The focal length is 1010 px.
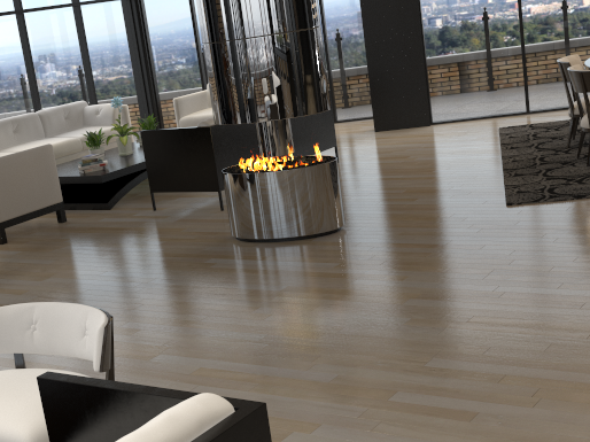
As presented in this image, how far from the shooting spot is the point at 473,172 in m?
9.02

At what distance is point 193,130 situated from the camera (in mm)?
8818

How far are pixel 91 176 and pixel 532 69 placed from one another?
5.32 meters

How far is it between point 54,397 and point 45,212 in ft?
21.1

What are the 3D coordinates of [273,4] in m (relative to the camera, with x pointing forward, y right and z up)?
(7.04, -0.15, 1.49)

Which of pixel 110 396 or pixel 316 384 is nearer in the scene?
pixel 110 396

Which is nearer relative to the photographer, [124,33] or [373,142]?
[373,142]

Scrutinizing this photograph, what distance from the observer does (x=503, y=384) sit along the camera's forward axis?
4.40 m

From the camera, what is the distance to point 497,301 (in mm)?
5497

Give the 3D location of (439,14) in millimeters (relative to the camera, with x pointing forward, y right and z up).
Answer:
(11922, 1640, 2371)

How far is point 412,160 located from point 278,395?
578cm

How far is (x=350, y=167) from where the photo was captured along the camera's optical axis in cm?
1015

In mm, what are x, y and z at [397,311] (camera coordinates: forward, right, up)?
(5537, 551, -492)

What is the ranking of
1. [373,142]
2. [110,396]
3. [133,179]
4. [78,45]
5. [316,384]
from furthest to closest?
[78,45]
[373,142]
[133,179]
[316,384]
[110,396]

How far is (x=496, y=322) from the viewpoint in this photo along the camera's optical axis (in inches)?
204

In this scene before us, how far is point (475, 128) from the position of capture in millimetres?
11495

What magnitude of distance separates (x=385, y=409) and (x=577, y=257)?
7.49 ft

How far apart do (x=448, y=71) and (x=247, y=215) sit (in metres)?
5.31

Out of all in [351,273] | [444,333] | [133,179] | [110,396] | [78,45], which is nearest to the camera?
[110,396]

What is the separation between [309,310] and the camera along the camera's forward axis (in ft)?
18.9

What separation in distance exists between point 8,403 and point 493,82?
929 cm

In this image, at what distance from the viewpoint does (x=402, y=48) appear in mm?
11968

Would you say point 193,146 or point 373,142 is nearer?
point 193,146
